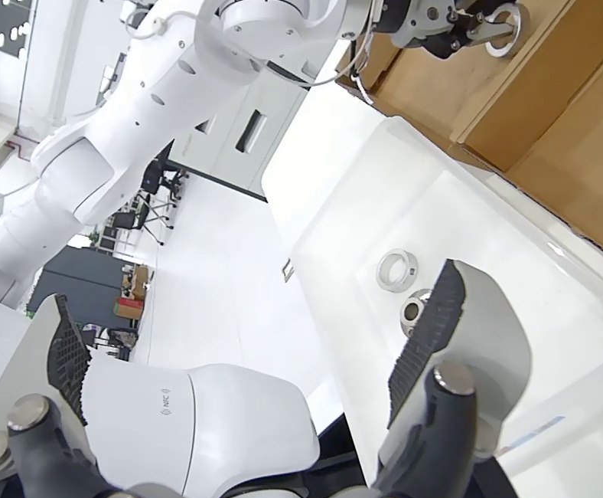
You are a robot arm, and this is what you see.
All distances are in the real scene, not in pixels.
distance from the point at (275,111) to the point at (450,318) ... 104.5 centimeters.
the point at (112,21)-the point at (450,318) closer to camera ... The point at (450,318).
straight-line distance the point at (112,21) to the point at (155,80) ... 658.4 centimeters.
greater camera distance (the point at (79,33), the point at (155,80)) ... The point at (79,33).
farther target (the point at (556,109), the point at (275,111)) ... The point at (275,111).
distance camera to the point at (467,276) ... 9.4 centimeters.
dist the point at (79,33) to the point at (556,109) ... 688.8 centimeters.
